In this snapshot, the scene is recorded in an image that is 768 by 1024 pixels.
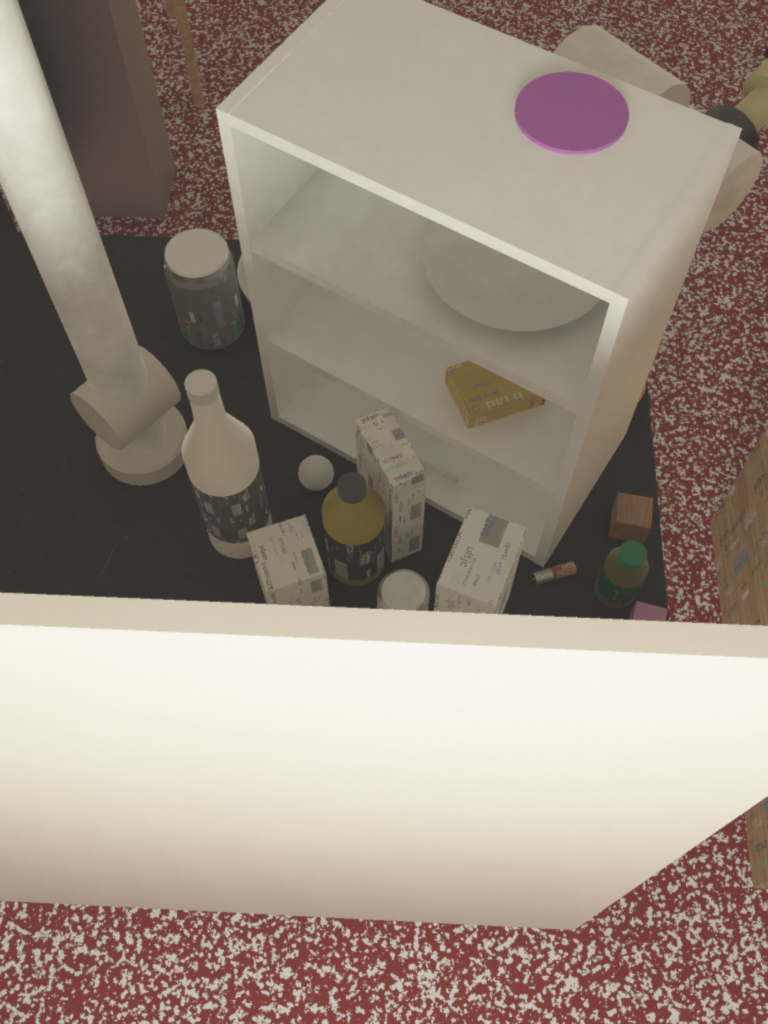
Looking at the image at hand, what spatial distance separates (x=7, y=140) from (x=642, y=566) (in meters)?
0.738

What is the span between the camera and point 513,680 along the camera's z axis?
63.4 centimetres

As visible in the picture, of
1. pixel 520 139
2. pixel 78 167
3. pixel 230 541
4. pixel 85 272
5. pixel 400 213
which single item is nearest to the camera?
pixel 520 139

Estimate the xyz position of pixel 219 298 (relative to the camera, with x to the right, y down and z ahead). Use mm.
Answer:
(-203, -263, 1260)

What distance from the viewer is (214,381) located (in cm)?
95.5

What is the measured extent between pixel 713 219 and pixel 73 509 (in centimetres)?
85.3

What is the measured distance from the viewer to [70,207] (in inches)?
34.96

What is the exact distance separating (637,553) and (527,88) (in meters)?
0.486

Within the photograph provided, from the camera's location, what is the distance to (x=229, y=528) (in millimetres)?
1134

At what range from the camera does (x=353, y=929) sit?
175.1 centimetres

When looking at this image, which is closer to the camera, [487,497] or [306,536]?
[306,536]

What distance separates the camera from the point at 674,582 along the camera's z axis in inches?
80.94

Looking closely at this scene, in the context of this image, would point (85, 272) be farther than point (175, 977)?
No

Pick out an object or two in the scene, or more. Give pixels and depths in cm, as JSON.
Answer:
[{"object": "bottle", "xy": [223, 469], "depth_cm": 103.2}, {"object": "jar", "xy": [204, 288], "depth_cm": 123.5}]

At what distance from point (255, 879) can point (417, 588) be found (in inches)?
24.04

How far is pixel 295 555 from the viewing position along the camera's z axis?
3.534 ft

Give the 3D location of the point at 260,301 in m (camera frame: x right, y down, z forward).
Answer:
(-0.131, -0.224, 1.087)

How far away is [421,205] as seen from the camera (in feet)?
2.702
